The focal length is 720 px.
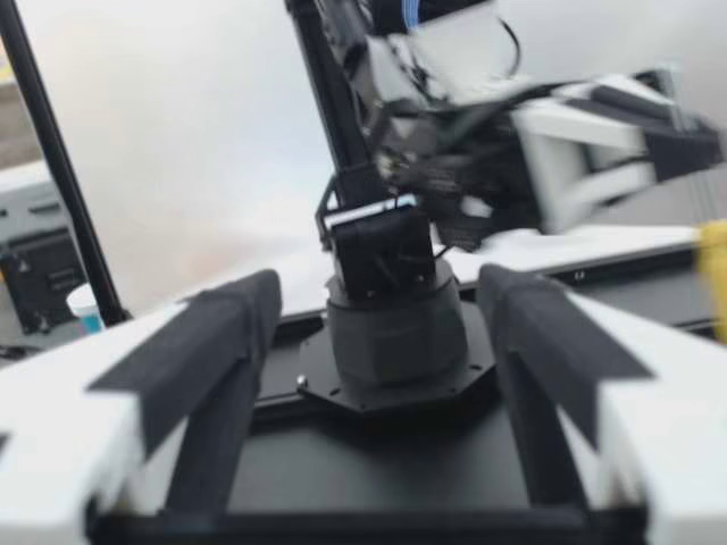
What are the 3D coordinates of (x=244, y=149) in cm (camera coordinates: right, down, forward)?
(-13.0, -15.1, 81.6)

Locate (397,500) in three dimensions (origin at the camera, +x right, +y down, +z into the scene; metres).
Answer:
(0.027, 0.161, 0.535)

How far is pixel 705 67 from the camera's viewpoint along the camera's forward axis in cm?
79.2

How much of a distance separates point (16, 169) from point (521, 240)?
2984mm

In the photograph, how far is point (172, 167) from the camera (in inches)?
31.74

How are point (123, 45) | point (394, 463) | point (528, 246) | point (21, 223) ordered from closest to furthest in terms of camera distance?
point (394, 463) → point (123, 45) → point (528, 246) → point (21, 223)

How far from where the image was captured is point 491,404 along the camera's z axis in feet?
2.09

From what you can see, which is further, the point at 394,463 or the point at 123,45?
the point at 123,45

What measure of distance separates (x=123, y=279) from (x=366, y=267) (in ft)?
1.16

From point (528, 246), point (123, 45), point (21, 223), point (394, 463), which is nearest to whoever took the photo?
point (394, 463)

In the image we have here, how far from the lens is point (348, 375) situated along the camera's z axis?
667mm

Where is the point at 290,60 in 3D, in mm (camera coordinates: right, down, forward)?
(-76, -244, 793)

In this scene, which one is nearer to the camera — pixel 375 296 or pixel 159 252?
pixel 375 296

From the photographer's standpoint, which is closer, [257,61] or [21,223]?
[257,61]

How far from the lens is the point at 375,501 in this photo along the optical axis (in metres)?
0.54

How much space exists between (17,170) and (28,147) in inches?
5.78

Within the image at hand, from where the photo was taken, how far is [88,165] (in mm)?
781

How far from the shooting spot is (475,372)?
0.64 m

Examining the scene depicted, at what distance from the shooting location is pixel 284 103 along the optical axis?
2.647 ft

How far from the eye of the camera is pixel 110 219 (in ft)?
2.65

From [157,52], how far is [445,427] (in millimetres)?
488

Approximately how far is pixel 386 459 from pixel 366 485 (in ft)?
0.11

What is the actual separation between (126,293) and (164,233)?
85 mm
